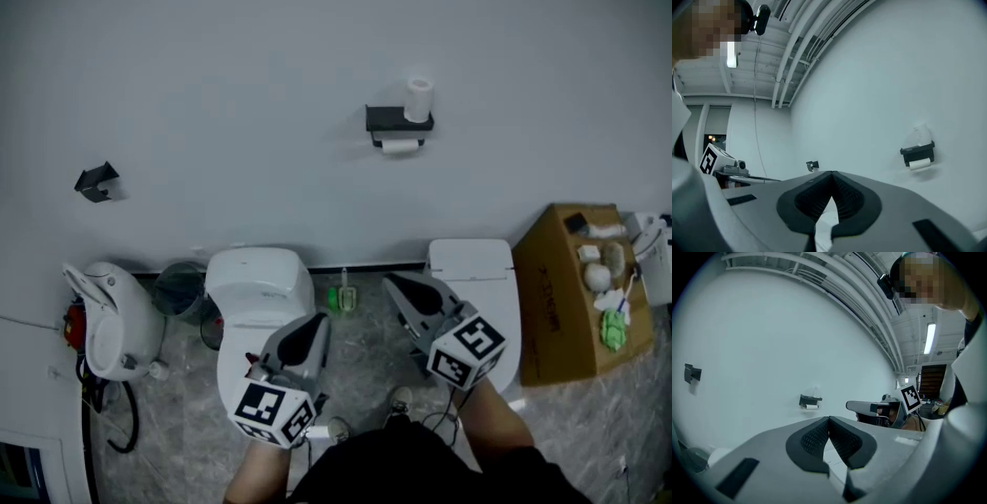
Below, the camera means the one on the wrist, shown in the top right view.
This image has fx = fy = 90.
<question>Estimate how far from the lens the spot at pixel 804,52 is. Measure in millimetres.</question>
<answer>The spot at pixel 804,52 sits about 1317 millimetres away.</answer>
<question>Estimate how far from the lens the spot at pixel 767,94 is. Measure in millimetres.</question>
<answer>The spot at pixel 767,94 sits about 2116 millimetres away.</answer>
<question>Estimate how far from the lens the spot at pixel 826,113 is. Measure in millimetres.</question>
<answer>The spot at pixel 826,113 sits about 1007 millimetres away.</answer>
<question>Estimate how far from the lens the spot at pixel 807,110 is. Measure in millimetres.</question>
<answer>The spot at pixel 807,110 sits about 1446 millimetres away.</answer>
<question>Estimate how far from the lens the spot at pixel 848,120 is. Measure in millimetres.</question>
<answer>The spot at pixel 848,120 sits about 743 millimetres away.</answer>
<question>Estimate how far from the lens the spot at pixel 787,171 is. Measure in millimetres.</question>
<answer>The spot at pixel 787,171 sits about 1784 millimetres away.</answer>
